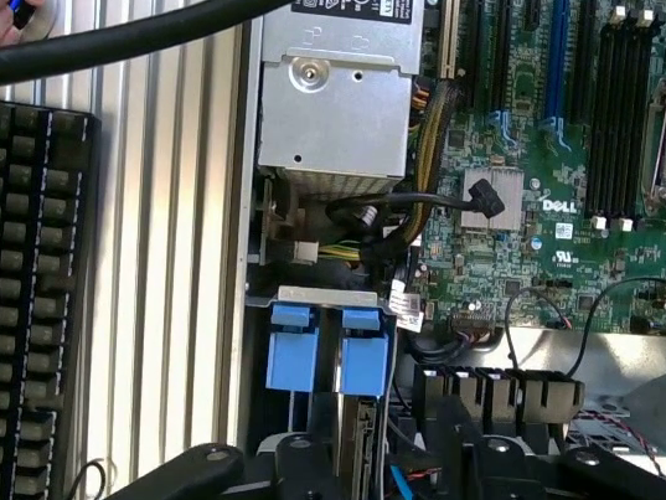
Comparing how far the disk at pixel (x=371, y=460) and the keyboard at pixel (x=17, y=307) are from the camera, the farther is the keyboard.
The distance from the disk at pixel (x=371, y=460) to the keyboard at pixel (x=17, y=307) is 11 in.
Relative to the camera, pixel (x=212, y=274) sits at a depth of 15 in.
Given pixel (x=185, y=201) and pixel (x=397, y=486), the farther one from the lens is pixel (x=185, y=201).
From the lens, pixel (x=495, y=11) is about 14 in away.
Measured from the camera, the farther of pixel (x=71, y=25) and pixel (x=258, y=381) is pixel (x=71, y=25).
